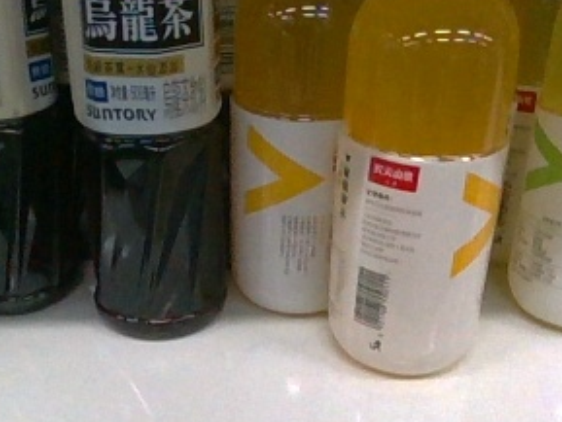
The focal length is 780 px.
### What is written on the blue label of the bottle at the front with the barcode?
Its label is mostly white, not blue.

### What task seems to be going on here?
It may be picking or arranging drinks on a shelf, though no gripper can be seen acting on them.

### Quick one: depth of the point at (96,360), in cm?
The depth is 34.0 centimetres.

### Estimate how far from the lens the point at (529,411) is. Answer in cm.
Around 32.2 centimetres.

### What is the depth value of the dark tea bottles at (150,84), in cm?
Looks like 31.0 centimetres.

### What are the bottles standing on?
The bottles are standing on a white, shiny surface.

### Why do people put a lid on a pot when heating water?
A lid keeps the heat in, so the water boils sooner.

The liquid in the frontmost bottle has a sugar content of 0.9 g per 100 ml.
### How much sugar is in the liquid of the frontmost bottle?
0.9 g per 100 ml

